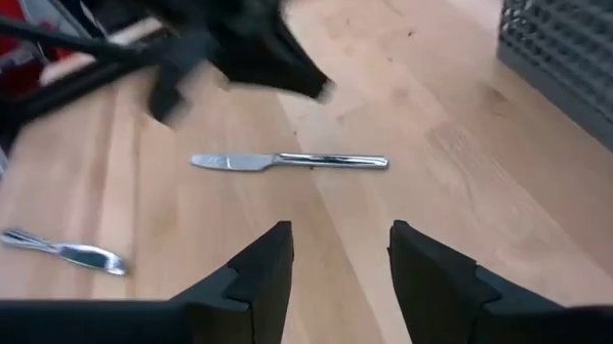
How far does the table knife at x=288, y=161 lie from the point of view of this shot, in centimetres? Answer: about 32.6 centimetres
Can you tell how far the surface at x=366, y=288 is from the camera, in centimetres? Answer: about 23.2 centimetres
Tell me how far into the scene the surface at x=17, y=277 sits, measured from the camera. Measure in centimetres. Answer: about 35.2 centimetres
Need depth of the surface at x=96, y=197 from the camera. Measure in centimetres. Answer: about 39.2 centimetres
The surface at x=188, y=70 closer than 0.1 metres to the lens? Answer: no
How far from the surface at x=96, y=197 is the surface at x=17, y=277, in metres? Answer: about 0.109 metres
